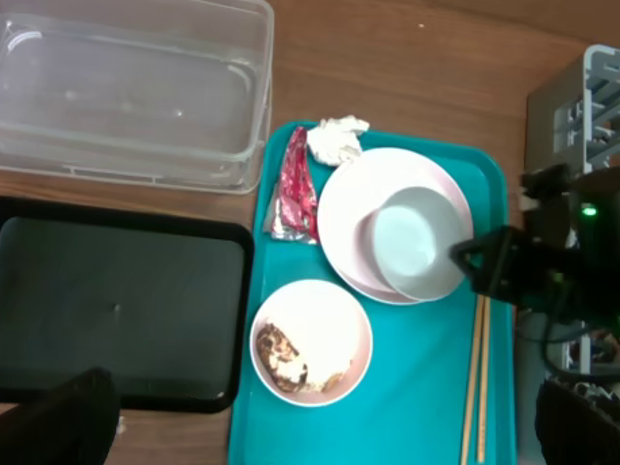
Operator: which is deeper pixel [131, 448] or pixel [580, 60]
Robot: The more distant is pixel [580, 60].
